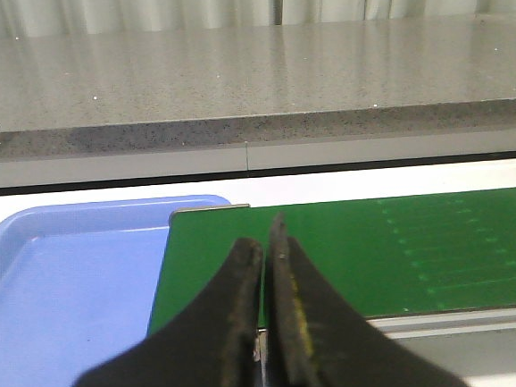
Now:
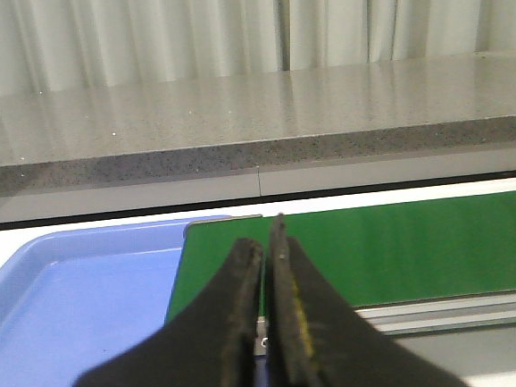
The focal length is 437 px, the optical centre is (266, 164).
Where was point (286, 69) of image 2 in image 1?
[278, 23]
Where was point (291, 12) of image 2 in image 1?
out of view
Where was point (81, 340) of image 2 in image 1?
[65, 328]
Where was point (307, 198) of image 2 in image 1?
[296, 174]
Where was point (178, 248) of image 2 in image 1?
[163, 229]
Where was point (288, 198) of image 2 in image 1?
[276, 174]
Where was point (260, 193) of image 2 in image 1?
[247, 167]
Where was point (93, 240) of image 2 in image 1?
[75, 217]
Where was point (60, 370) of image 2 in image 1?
[43, 361]
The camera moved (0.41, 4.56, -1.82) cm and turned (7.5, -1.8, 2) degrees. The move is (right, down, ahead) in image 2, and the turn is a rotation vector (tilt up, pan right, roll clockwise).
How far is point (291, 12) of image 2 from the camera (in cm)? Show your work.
In image 1: out of view, so can't triangulate
Estimated depth ≈ 109.2 cm
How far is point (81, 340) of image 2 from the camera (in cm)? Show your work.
In image 1: (65, 328)
Lens distortion: small
Without the rotation = (65, 328) rotated by (-7.5, 1.8, -2) degrees = (77, 401)
Disparity in y = 401 − 340 = 61 px
Pixels from centre = 401 − 164 = 237 px
Depth = (focal length × move down − pixels from centre × move ahead) / disparity = (437 × 4.56 − 237 × (-1.82)) / 61 = (1992.72 − (-431.34)) / 61 = 2424.06 / 61 = 39.7 cm
